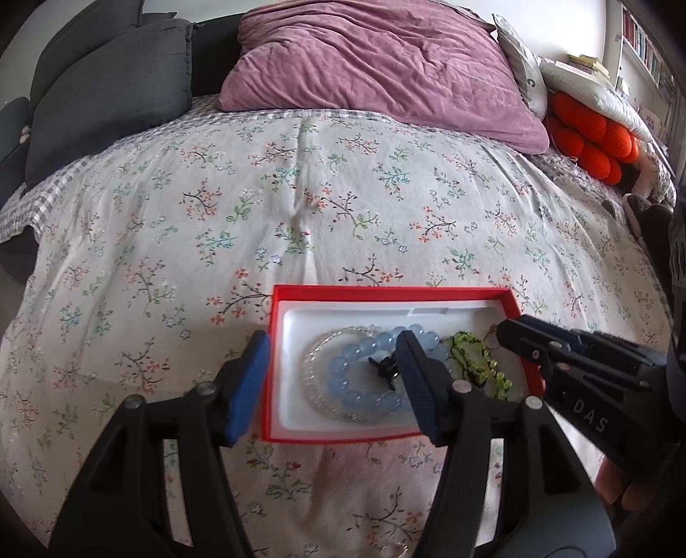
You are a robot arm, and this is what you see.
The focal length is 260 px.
[INFO] the spot at pixel 283,192 depth value: 10.8 inches
[INFO] estimated depth of the spot at pixel 151,216: 10.5 inches
[INFO] distance from camera to the spot at pixel 198,171: 11.3 inches
